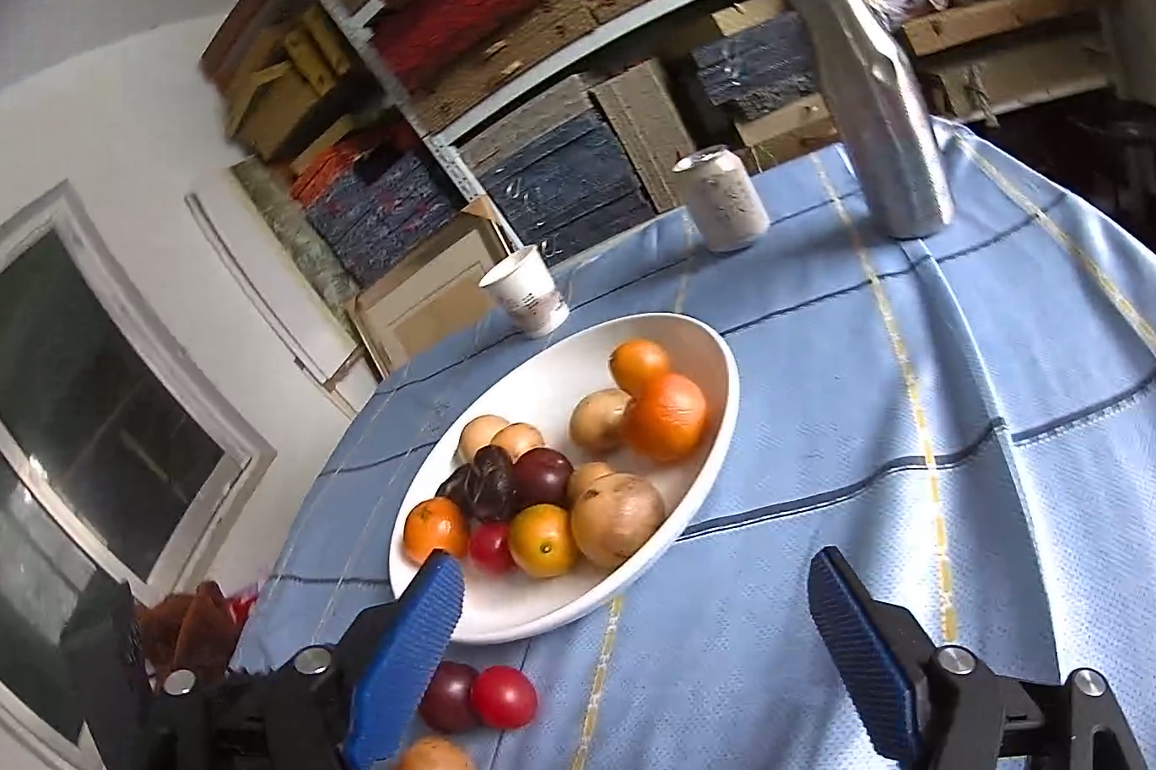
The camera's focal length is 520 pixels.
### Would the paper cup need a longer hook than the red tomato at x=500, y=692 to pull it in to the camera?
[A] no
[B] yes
B

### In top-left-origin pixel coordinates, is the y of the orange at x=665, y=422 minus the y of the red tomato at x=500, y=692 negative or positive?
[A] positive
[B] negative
B

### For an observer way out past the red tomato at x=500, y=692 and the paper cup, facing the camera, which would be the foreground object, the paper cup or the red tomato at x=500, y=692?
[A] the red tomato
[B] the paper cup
B

